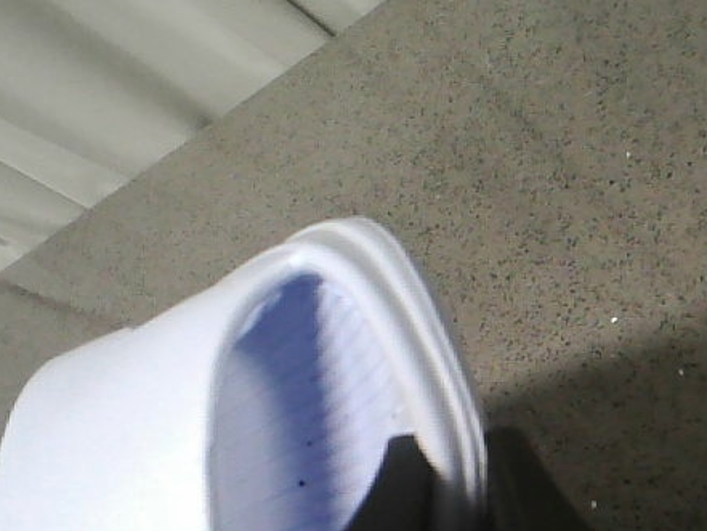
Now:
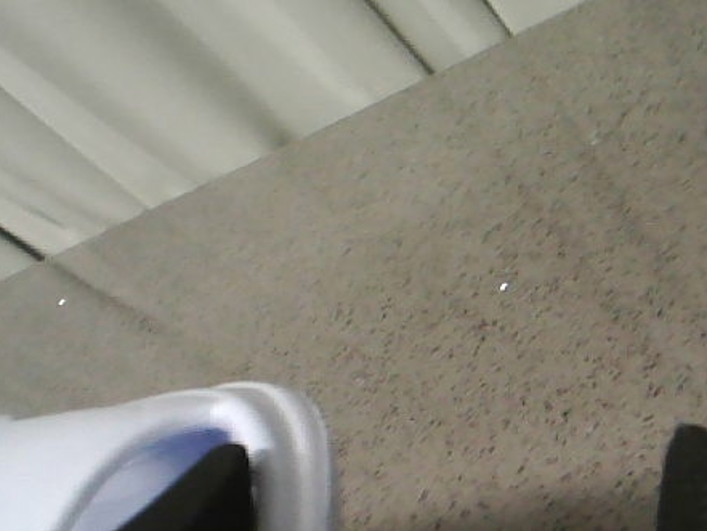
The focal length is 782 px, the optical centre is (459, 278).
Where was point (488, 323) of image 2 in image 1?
[431, 227]
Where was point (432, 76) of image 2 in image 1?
[334, 37]
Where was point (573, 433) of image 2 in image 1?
[517, 290]
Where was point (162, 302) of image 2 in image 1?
[124, 287]
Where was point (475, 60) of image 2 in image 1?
[371, 16]
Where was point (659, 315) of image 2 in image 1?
[566, 187]
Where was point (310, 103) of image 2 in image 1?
[225, 81]
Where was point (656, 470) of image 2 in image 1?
[583, 298]
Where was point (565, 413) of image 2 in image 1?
[507, 277]
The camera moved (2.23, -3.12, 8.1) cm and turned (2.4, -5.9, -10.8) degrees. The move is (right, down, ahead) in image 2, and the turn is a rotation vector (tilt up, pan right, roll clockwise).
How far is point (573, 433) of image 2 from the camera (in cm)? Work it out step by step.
Same point in image 1: (517, 290)
Lens distortion: small
With the camera's turn undone = (517, 290) rotated by (-2.4, 5.9, 10.8) degrees = (592, 341)
Shift in y = 341 − 433 = -92 px
Pixels from centre = 341 − 278 = 63 px
Depth = (focal length × move down − pixels from centre × move ahead) ÷ shift = (782 × (-3.12) − 63 × 8.1) ÷ (-92) = (-2439.84 − 510.3) ÷ (-92) = -2950.14 ÷ (-92) = 32.1 cm
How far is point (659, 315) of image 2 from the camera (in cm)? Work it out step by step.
Same point in image 1: (566, 187)
Lens distortion: small
With the camera's turn undone = (566, 187) rotated by (-2.4, 5.9, 10.8) degrees = (661, 248)
Shift in y = 248 − 315 = -67 px
Pixels from centre = 248 − 278 = -30 px
Depth = (focal length × move down − pixels from centre × move ahead) ÷ shift = (782 × (-3.12) − (-30) × 8.1) ÷ (-67) = (-2439.84 − (-243)) ÷ (-67) = -2196.84 ÷ (-67) = 32.8 cm
